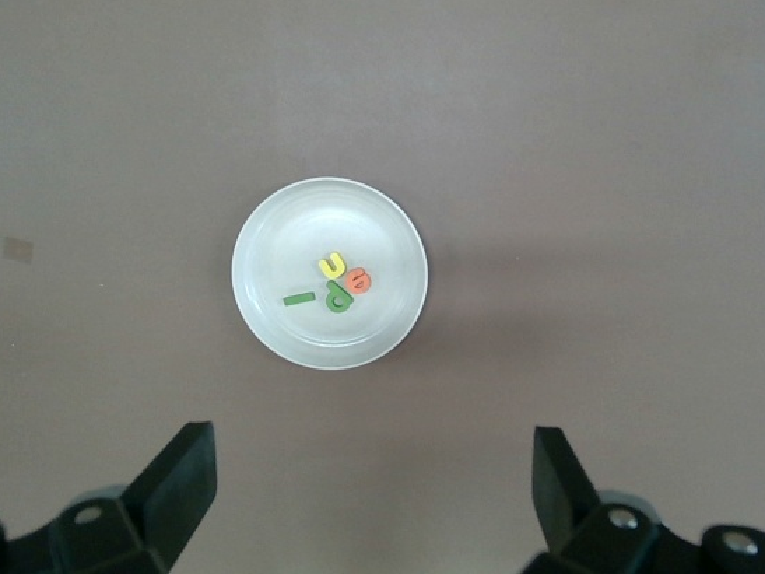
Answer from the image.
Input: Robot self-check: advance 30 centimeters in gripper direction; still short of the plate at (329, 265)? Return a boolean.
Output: True
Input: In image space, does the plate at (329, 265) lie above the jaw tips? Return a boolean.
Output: True
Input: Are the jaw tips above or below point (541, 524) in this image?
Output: Above
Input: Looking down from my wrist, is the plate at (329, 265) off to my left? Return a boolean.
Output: True
